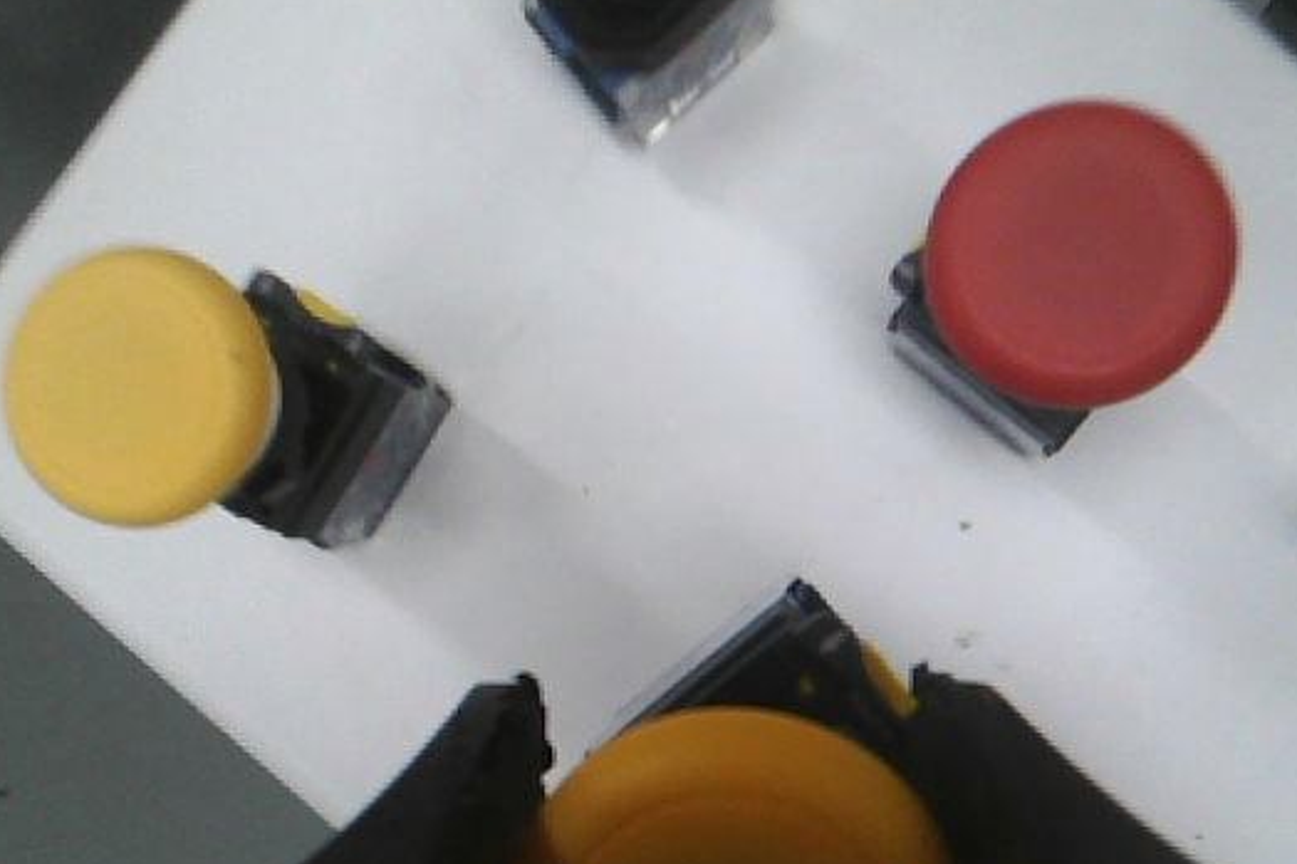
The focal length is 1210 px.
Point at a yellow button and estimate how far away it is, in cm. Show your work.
Pixel: (139, 370)
Edge pixels: (141, 248), (141, 523)
Size in pixels = 523 − 248 = 275 px
True size ≈ 3.7 cm
Distance from the camera = focal length × true size / size in pixels = 1210 × 3.7 / 275 = 16.3 cm
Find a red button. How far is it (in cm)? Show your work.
Pixel: (1080, 251)
Edge pixels: (970, 366), (1192, 144)
Size in pixels = √((1192 − 970)² + (366 − 144)²) = 314 px
True size ≈ 3.8 cm
Distance from the camera = focal length × true size / size in pixels = 1210 × 3.8 / 314 = 14.6 cm
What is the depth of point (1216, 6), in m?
0.225
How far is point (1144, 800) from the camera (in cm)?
22.3
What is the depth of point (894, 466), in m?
0.229
